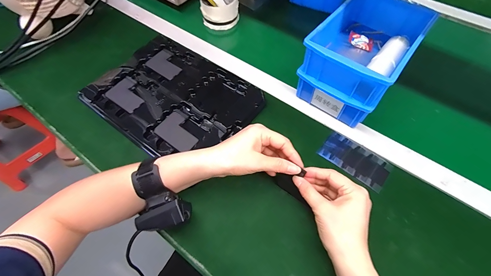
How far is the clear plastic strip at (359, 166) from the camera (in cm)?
38.8
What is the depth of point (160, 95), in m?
0.44
